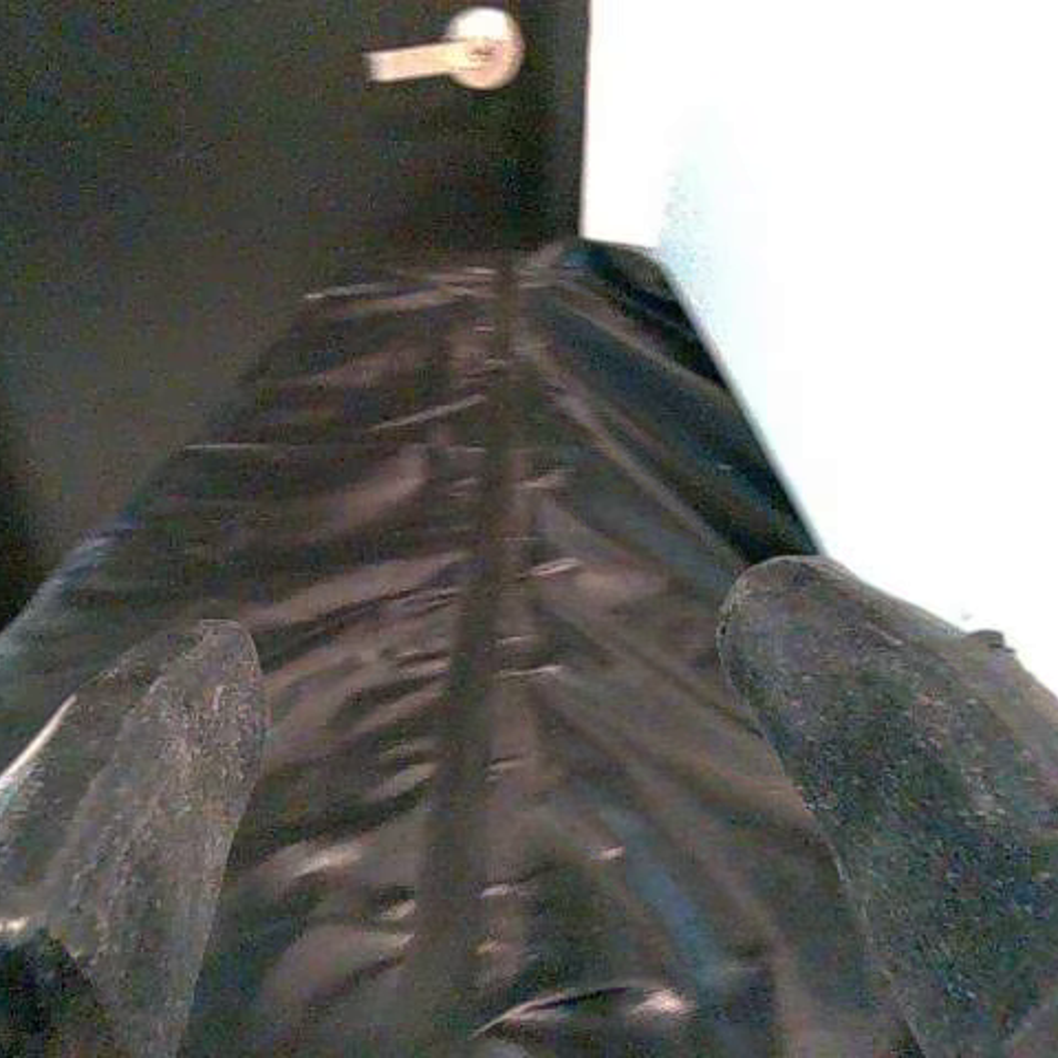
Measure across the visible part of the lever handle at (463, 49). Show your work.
True span ≈ 12.3 cm
Edge pixels: (386, 49), (523, 49)
Apparent span = 523 - 386 = 137 px
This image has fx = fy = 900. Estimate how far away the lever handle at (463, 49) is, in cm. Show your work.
Depth = focal length · true span / apparent span = 900 · 12.3 / 137 = 80.8 cm
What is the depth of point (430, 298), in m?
0.591
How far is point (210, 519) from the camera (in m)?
0.356
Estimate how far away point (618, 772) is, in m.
0.237
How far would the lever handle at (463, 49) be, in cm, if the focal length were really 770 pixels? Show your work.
Depth = focal length · true span / apparent span = 770 · 12.3 / 137 = 69.1 cm
